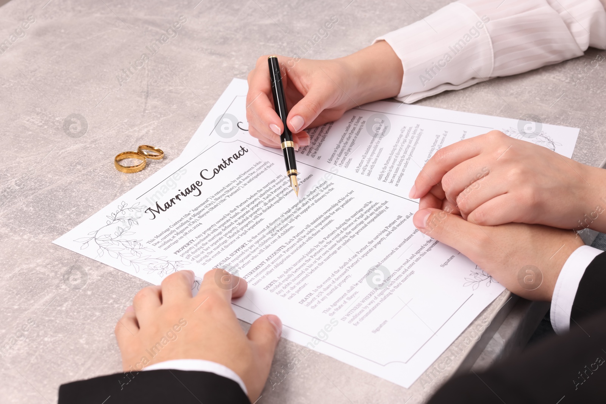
**Question:** Length of the marriage contract document near <313, 236> (longest side)? Measure in inches. A rough figure will do. Say it as you would aloud.
**Answer:** thirteen inches

**Question:** Is the pair of gold rings small enough across to fit a 2 inches opening? Answer yes or no.
**Answer:** yes

**Question:** What's nearer the camera in this picture, the white shirt cuff near <200, 367> or the marriage contract document near <313, 236>?
**Answer:** the white shirt cuff

